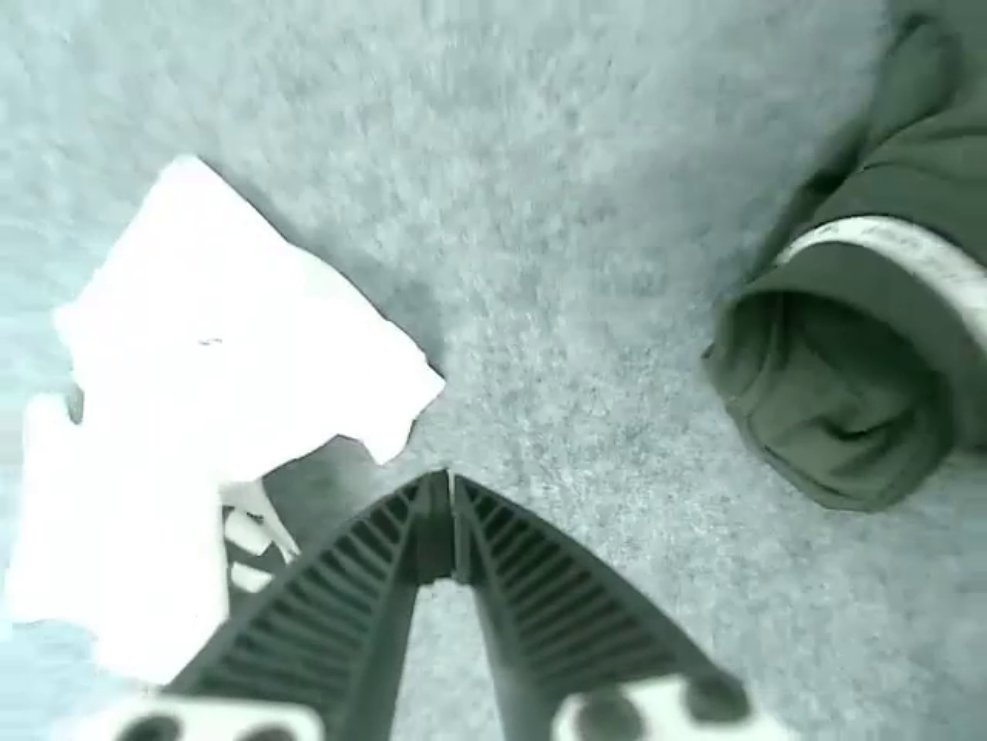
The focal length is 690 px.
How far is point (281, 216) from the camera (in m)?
0.285
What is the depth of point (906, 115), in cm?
21.6
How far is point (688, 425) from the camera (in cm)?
24.1
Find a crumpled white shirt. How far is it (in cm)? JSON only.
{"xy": [218, 372], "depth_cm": 23.1}
